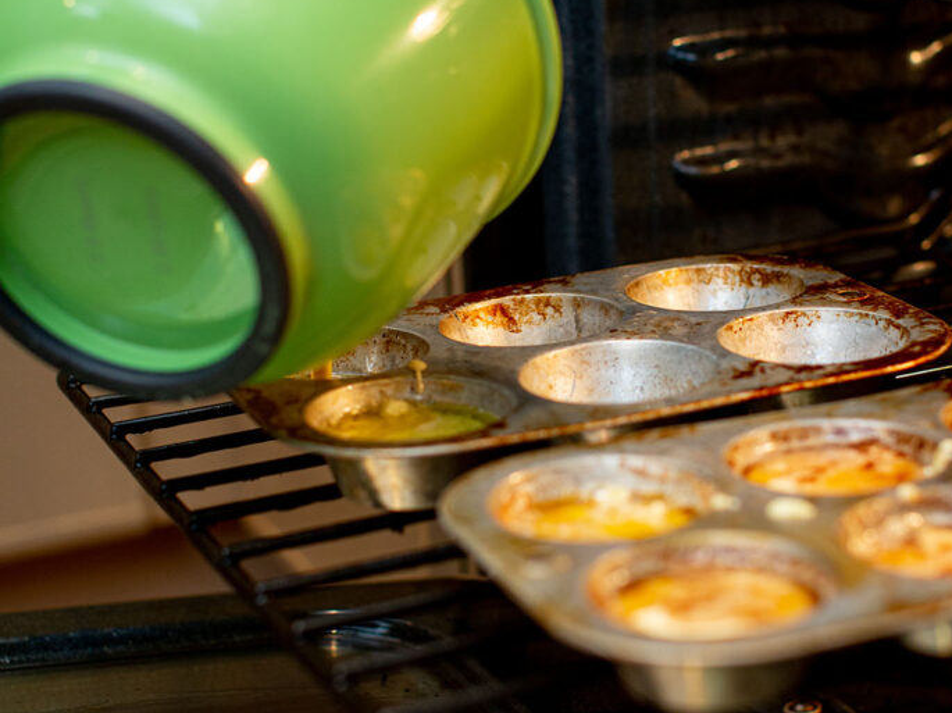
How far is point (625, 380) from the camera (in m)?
1.36
